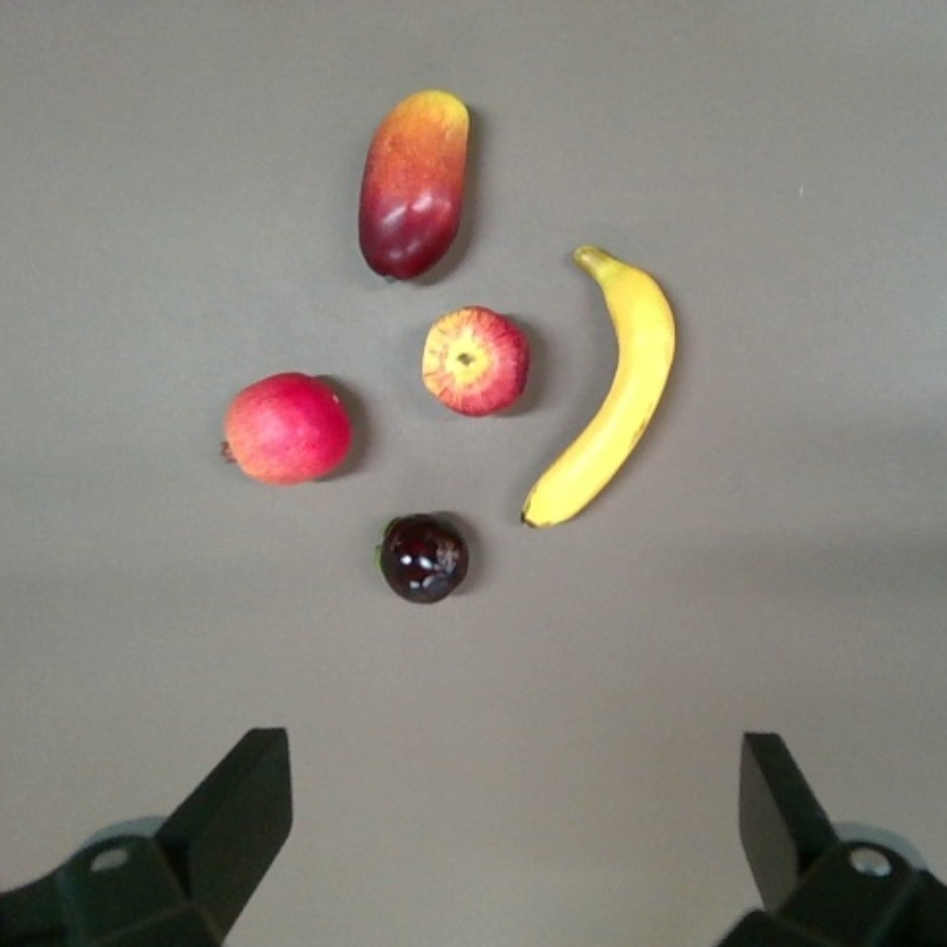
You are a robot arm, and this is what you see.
What forward advance puts the fingertips level with the fruit group at column 423, row 561? Reply in plain English.
About 0.338 metres along the axis.
Give the horizontal offset in the image from the fingertips to the banana at column 618, row 385. Reply in plain English.
Maybe 0.046 metres right.
Project the fingertip-to-apple at column 476, row 362 vector onto the approach axis: how long is it? Reply in plain English.
About 0.320 metres.
Is the apple at column 476, row 362 leftwards compared to the claw?
yes
What's the horizontal offset of the fruit group at column 423, row 561 from the tool tip in this view? Reply in plain English.
Roughly 0.082 metres left.
